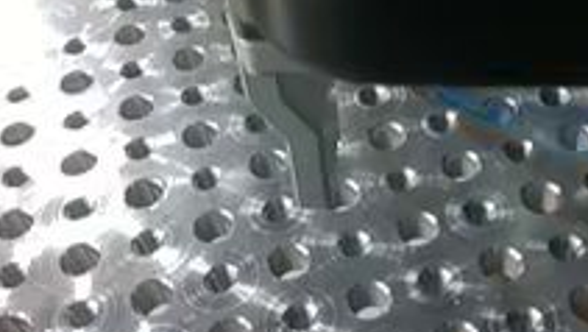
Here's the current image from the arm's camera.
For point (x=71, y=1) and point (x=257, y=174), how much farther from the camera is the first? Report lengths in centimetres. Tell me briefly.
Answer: Point (x=71, y=1) is farther from the camera than point (x=257, y=174) by 5.3 centimetres.
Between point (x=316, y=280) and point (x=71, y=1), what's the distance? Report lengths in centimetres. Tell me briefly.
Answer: The segment joining point (x=316, y=280) and point (x=71, y=1) has a length of 12.2 centimetres.
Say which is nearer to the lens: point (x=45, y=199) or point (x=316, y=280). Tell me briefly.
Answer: In the comparison between point (x=45, y=199) and point (x=316, y=280), the closer to the camera is point (x=316, y=280).
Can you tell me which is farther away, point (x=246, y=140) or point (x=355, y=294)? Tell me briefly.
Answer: Of point (x=246, y=140) and point (x=355, y=294), the more distant from the viewpoint is point (x=246, y=140).
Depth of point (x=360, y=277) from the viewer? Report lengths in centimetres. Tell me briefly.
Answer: In this image, the depth of point (x=360, y=277) is roughly 17.6 centimetres.
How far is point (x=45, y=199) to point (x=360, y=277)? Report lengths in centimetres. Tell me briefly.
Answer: The real-world distance between point (x=45, y=199) and point (x=360, y=277) is approximately 7.7 centimetres.
